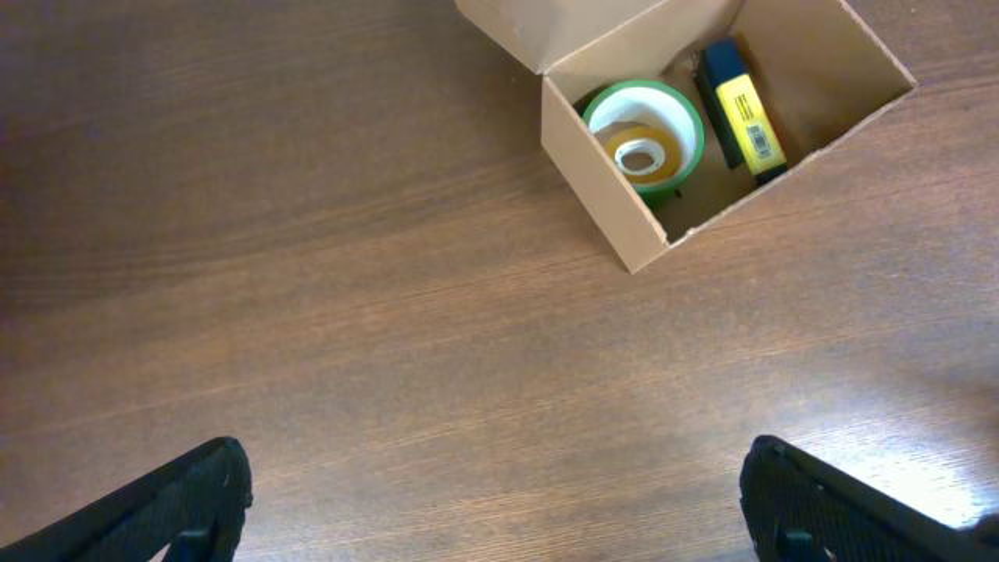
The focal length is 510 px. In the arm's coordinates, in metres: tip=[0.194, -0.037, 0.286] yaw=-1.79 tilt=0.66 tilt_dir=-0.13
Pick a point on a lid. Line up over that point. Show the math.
Lid: pixel (542, 30)
Going straight down, the gripper lands at: (525, 403)
Gap right in the image ~ 0.012 m
Gap up in the image ~ 0.248 m
Image right, in the arm's axes = (cos(yaw), sin(yaw)) = (cos(-1.79), sin(-1.79)) = (-0.217, -0.976)
Image up, in the arm's axes = (-sin(yaw), cos(yaw)) = (0.976, -0.217)
Move = gap right * image right + gap up * image up = 0.012 * (-0.217, -0.976) + 0.248 * (0.976, -0.217) = (0.239, -0.066) m
Target = tip + move = (0.194, -0.037) + (0.239, -0.066) = (0.433, -0.103) m
Distance to move = sqrt(0.239**2 + (-0.066)**2) = 0.248 m
Already lined up (within 0.02 m)? 0.248 >= 0.02, so no
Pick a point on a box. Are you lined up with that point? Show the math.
Box: pixel (831, 78)
Going straight down, the gripper lands at: (525, 403)
Gap right in the image ~ 0.223 m
Gap up in the image ~ 0.235 m
Image right, in the arm's axes = (cos(yaw), sin(yaw)) = (cos(-1.79), sin(-1.79)) = (-0.217, -0.976)
Image up, in the arm's axes = (-sin(yaw), cos(yaw)) = (0.976, -0.217)
Move = gap right * image right + gap up * image up = 0.223 * (-0.217, -0.976) + 0.235 * (0.976, -0.217) = (0.181, -0.269) m
Target = tip + move = (0.194, -0.037) + (0.181, -0.269) = (0.375, -0.306) m
Distance to move = sqrt(0.181**2 + (-0.269)**2) = 0.324 m
Lined up (within 0.02 m)? 0.324 >= 0.02, so no
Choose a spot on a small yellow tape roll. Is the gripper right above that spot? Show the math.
Small yellow tape roll: pixel (647, 141)
Going straight down, the gripper lands at: (525, 403)
Gap right in the image ~ 0.097 m
Gap up in the image ~ 0.206 m
Image right, in the arm's axes = (cos(yaw), sin(yaw)) = (cos(-1.79), sin(-1.79)) = (-0.217, -0.976)
Image up, in the arm's axes = (-sin(yaw), cos(yaw)) = (0.976, -0.217)
Move = gap right * image right + gap up * image up = 0.097 * (-0.217, -0.976) + 0.206 * (0.976, -0.217) = (0.180, -0.139) m
Target = tip + move = (0.194, -0.037) + (0.180, -0.139) = (0.374, -0.176) m
Distance to move = sqrt(0.180**2 + (-0.139)**2) = 0.227 m
Lined up (within 0.02 m)? 0.227 >= 0.02, so no
